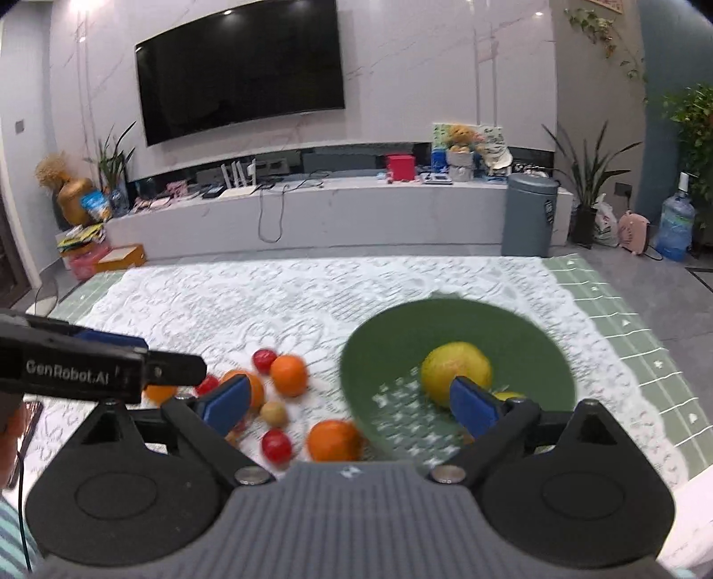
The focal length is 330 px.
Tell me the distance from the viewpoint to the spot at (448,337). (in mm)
It's roughly 331 millimetres from the lens.

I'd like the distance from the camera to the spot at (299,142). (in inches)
It's roughly 65.2 inches from the lens.

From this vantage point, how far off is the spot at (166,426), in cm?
7.6 centimetres from the camera.

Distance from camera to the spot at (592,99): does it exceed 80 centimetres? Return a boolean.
True

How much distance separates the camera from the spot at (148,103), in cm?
Maybe 143.2 centimetres.

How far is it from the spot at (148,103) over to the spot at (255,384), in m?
Best guess: 1.998 metres.

